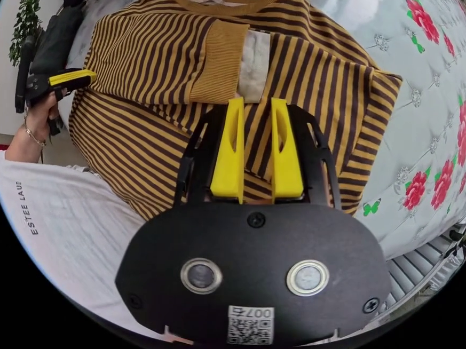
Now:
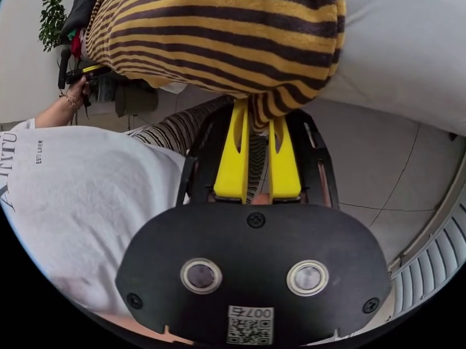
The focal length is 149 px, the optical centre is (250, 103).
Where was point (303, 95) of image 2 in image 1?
moved
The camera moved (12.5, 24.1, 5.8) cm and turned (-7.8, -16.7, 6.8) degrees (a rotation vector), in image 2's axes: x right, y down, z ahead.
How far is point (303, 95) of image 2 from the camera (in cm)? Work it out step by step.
Same point in image 1: it moved, so can't triangulate
Depth ≈ 6.8 cm
